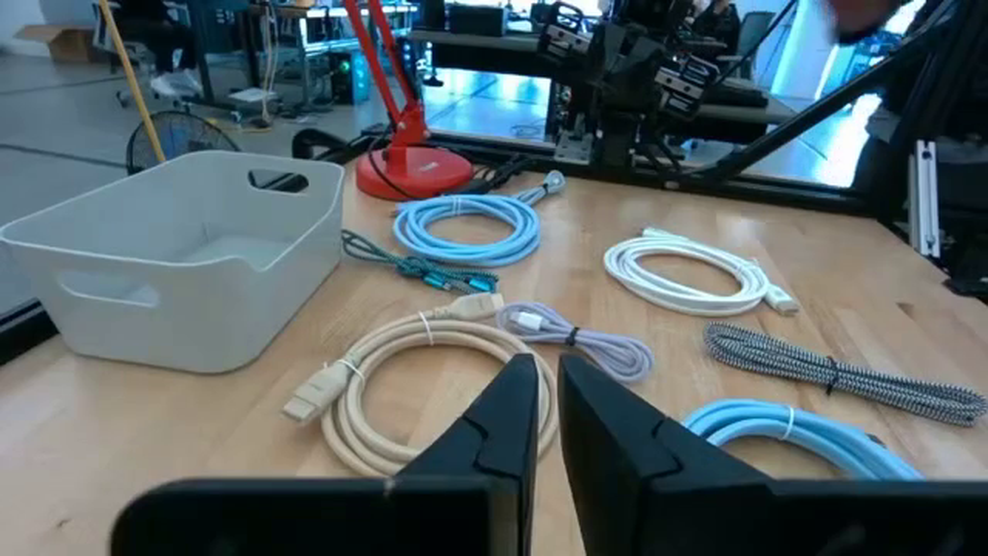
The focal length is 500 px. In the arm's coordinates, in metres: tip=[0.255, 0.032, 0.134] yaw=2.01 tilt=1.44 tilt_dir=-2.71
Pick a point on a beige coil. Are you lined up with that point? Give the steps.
Beige coil: pixel (405, 371)
Spot straight below the gripper: below the picture
Offset right in the picture: about -0.061 m
Offset up in the picture: about 0.173 m
Picture right, in the arm's axes = (cos(yaw), sin(yaw)) = (cos(2.01), sin(2.01)) = (-0.425, 0.905)
Picture up, in the arm's axes = (-sin(yaw), cos(yaw)) = (-0.905, -0.425)
Move = offset right * picture right + offset up * picture up = -0.061 * (-0.425, 0.905) + 0.173 * (-0.905, -0.425) = (-0.131, -0.129) m
Target = tip + move = (0.255, 0.032) + (-0.131, -0.129) = (0.124, -0.097) m
Length of the move = sqrt((-0.131)^2 + (-0.129)^2) = 0.184 m
Lined up (within 0.02 m)? 0.184 >= 0.02, so no
